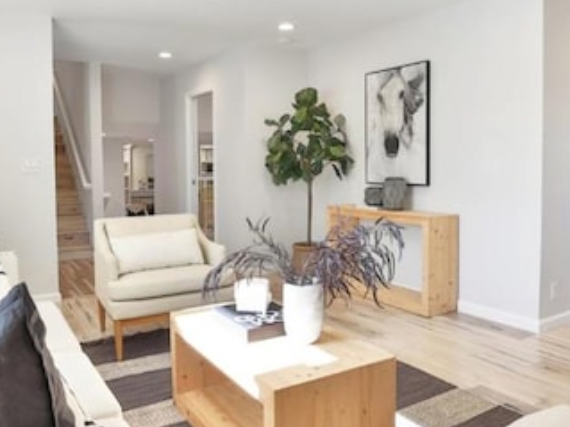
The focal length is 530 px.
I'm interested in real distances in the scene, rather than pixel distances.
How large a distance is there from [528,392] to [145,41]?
178 inches

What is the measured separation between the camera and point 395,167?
452 cm

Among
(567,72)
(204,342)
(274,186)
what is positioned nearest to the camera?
(204,342)

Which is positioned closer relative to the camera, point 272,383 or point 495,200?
point 272,383

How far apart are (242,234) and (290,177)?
0.86 metres

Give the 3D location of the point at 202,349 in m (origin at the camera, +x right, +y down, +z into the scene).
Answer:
(-0.33, 0.55, 2.24)

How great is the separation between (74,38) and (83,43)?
235 mm

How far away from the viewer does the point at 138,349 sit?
342 cm

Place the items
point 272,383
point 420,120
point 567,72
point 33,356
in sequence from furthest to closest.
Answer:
point 420,120
point 567,72
point 272,383
point 33,356

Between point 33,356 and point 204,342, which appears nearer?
point 33,356

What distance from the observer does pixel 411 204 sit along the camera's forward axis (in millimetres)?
4439

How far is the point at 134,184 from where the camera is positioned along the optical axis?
50.3 ft

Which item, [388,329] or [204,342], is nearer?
[204,342]

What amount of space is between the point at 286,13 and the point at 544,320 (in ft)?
9.78

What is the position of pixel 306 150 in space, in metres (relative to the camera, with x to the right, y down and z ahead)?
(0.22, -0.60, 5.04)

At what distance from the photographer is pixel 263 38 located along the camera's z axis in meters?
5.05

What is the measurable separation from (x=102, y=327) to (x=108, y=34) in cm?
274

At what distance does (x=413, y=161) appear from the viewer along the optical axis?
14.3 feet

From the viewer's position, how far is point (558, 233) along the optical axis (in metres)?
3.56

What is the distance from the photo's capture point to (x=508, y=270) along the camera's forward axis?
369 centimetres

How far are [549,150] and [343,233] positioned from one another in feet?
6.62

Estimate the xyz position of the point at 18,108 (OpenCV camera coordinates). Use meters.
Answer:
(-2.07, -0.83, 4.26)

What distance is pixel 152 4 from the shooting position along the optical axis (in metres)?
3.97
